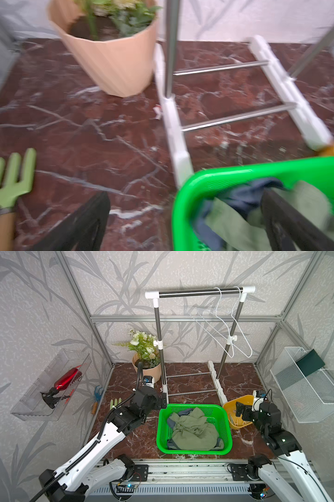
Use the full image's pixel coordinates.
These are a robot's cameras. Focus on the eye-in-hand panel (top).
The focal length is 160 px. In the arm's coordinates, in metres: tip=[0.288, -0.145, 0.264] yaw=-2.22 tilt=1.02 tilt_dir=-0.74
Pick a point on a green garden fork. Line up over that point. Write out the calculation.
Green garden fork: pixel (8, 179)
Going straight down, the gripper lands at: (165, 208)
Gap right in the image ≈ -0.297 m
Gap up in the image ≈ 0.043 m
Image right, in the arm's axes = (cos(yaw), sin(yaw)) = (cos(-2.22), sin(-2.22)) = (-0.605, -0.797)
Image up, in the arm's axes = (-sin(yaw), cos(yaw)) = (0.797, -0.605)
Move = gap right × image right + gap up × image up = -0.297 × (-0.605, -0.797) + 0.043 × (0.797, -0.605) = (0.214, 0.211) m
New position = tip + move = (0.288, -0.145) + (0.214, 0.211) = (0.502, 0.066) m
Distance to move = √(0.214² + 0.211²) = 0.301 m
Lined up before the move (within 0.02 m)? 0.301 ≥ 0.02, so no
